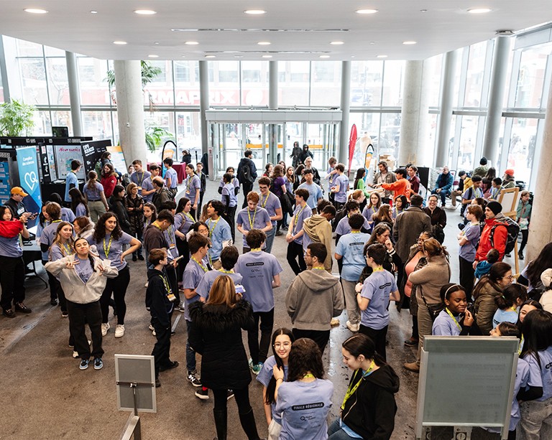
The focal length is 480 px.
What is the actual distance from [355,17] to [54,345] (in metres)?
5.42

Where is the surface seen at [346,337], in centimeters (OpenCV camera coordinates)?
(88, 147, 592)

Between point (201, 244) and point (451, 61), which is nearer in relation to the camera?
point (201, 244)

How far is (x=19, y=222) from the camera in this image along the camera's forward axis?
20.5 ft

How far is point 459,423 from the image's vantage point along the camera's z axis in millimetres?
2889

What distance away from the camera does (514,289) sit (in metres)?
3.95

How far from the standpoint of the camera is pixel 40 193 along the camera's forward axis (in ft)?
38.8

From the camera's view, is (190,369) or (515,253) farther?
(515,253)

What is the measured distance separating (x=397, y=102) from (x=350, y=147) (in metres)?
5.89

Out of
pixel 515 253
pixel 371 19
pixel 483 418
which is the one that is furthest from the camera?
pixel 515 253

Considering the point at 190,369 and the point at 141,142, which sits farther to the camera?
the point at 141,142

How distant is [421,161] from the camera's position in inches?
671

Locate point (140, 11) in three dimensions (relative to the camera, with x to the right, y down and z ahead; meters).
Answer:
(-1.55, -2.39, 5.46)

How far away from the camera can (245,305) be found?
3.67 metres

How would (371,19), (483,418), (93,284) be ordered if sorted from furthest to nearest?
(371,19) > (93,284) > (483,418)

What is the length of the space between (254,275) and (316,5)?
290 centimetres

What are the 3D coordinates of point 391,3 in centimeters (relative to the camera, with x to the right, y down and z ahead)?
(119, -223, 491)

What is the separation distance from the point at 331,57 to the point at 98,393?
9.77m

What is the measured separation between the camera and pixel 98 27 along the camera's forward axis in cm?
665

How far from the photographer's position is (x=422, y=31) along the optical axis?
23.2 ft

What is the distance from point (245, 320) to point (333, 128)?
51.9 ft

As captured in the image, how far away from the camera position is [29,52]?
69.0ft

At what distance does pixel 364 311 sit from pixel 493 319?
3.72ft
